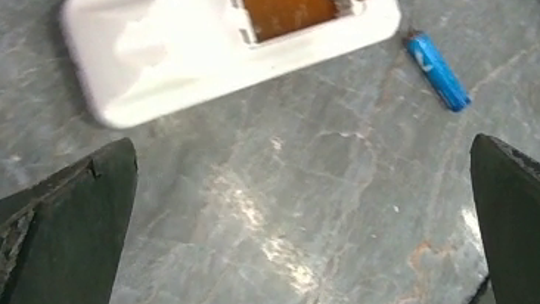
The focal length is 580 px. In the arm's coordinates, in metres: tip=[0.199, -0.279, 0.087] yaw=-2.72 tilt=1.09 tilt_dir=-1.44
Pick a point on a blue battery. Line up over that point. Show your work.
Blue battery: at (421, 47)
Where the gripper would land: (202, 159)
Gap right in the image ≈ 0.099 m
Gap up in the image ≈ 0.051 m
Image right, in the arm's axes = (cos(yaw), sin(yaw)) = (cos(-2.72), sin(-2.72)) = (-0.912, -0.409)
Image up, in the arm's axes = (-sin(yaw), cos(yaw)) = (0.409, -0.912)
Move = gap right · image right + gap up · image up = 0.099 · (-0.912, -0.409) + 0.051 · (0.409, -0.912) = (-0.069, -0.087) m
New position = tip + move = (0.199, -0.279) + (-0.069, -0.087) = (0.130, -0.366) m
Length of the move = √((-0.069)² + (-0.087)²) = 0.111 m
Lined up to begin with (within 0.02 m)? 0.111 ≥ 0.02, so no
